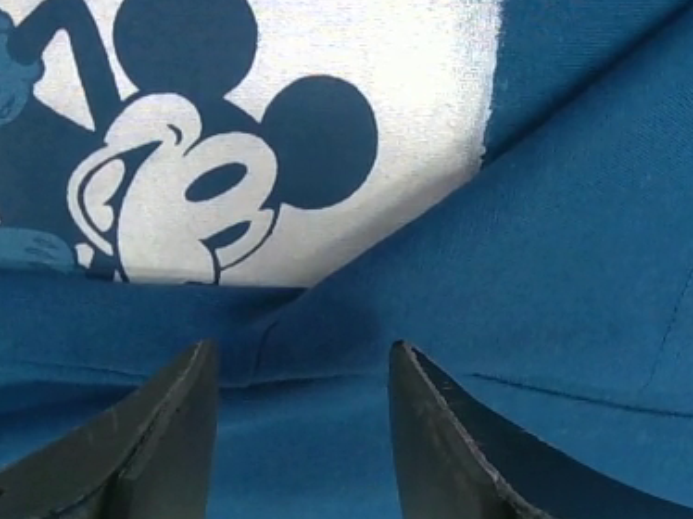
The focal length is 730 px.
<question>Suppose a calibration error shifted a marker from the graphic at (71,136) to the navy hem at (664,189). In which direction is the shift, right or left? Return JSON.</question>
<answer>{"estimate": "right"}</answer>
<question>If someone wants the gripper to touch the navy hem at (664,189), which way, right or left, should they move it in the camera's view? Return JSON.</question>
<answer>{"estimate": "right"}</answer>
